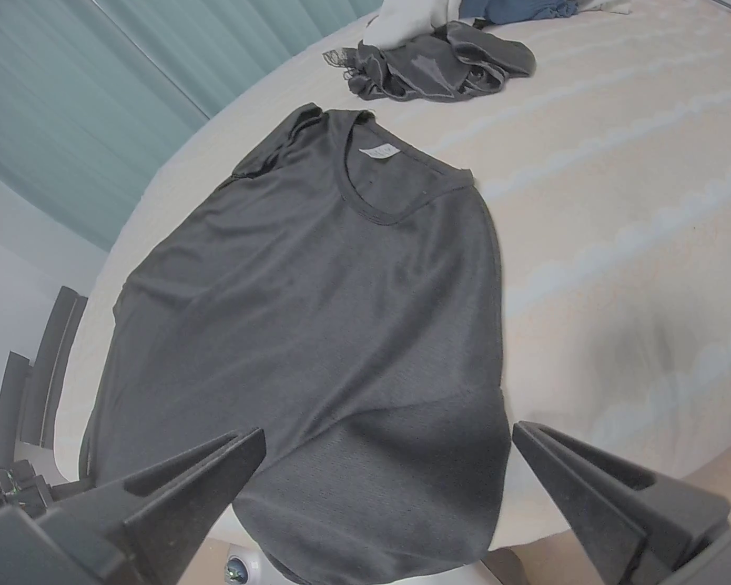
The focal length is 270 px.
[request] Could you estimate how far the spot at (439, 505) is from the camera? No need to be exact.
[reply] 9 cm
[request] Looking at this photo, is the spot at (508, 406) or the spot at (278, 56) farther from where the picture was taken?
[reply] the spot at (278, 56)
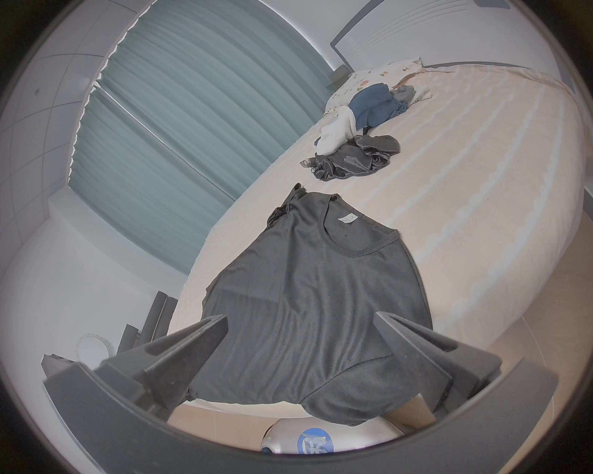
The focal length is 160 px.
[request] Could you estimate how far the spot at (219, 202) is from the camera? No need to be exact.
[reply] 173 cm
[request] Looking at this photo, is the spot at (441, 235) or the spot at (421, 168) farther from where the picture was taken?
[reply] the spot at (421, 168)
